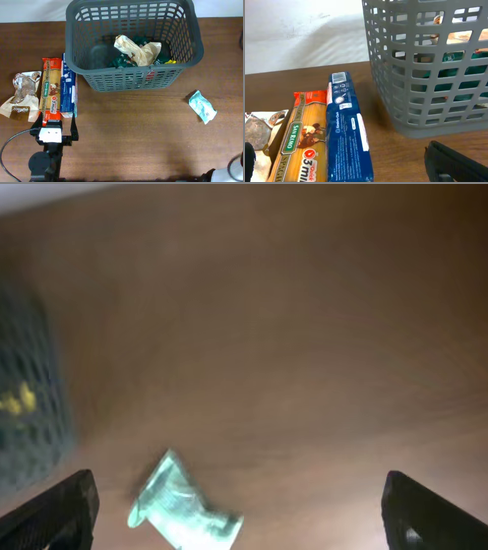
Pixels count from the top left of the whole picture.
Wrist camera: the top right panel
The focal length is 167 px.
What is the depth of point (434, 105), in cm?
24.1
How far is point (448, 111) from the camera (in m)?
0.251
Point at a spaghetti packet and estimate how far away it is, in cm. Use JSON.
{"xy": [301, 146], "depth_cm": 28.0}
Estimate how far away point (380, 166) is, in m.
0.264
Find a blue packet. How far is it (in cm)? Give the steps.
Location: (345, 128)
Endpoints: (326, 129), (364, 127)
Span in pixels = sqrt((364 - 326)**2 + (129 - 127)**2) = 38 px
Real span ~ 5.7 cm
Depth = focal length * real span / span in pixels = 167 * 5.7 / 38 = 25.1 cm
